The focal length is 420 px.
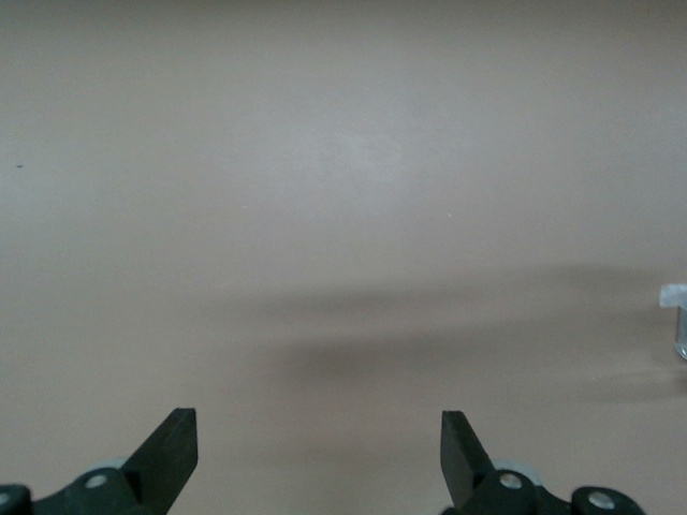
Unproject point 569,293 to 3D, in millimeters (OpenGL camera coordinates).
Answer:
(303, -43, -564)

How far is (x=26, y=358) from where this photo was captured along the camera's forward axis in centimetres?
59.6

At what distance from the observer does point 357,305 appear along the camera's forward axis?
1.881ft

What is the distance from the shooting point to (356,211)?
558mm

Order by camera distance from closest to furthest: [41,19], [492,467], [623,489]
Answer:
[492,467], [41,19], [623,489]

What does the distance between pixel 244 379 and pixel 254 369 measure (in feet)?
0.07

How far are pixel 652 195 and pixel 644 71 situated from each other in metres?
0.16

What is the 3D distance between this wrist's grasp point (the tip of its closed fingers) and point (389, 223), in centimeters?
41.6

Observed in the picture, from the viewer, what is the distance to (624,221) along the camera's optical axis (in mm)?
550

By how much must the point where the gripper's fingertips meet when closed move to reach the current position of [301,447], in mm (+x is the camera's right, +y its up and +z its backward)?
(-56, -208, -438)

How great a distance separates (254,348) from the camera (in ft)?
1.92

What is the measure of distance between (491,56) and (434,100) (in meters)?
0.09

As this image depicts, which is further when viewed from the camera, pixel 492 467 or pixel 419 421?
pixel 419 421

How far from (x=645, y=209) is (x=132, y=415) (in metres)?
0.77

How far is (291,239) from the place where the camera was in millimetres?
565

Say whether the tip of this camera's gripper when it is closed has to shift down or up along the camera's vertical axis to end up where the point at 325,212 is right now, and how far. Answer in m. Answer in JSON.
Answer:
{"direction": "up", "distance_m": 0.128}

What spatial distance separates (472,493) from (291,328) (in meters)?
0.48

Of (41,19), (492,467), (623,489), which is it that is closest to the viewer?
(492,467)

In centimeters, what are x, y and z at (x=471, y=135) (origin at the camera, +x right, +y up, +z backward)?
(16.3, 16.5, -54.2)

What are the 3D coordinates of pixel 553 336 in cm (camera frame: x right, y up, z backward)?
(28.5, -10.3, -57.2)

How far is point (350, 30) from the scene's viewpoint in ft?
1.74

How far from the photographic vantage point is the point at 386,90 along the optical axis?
537mm

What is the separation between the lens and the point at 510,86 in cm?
53.3

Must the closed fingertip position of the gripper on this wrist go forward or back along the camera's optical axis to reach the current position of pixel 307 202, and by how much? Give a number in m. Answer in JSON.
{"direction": "forward", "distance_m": 0.394}

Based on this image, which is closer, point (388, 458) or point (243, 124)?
point (243, 124)

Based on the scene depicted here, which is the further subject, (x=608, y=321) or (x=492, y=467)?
(x=608, y=321)

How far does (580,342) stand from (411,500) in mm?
332
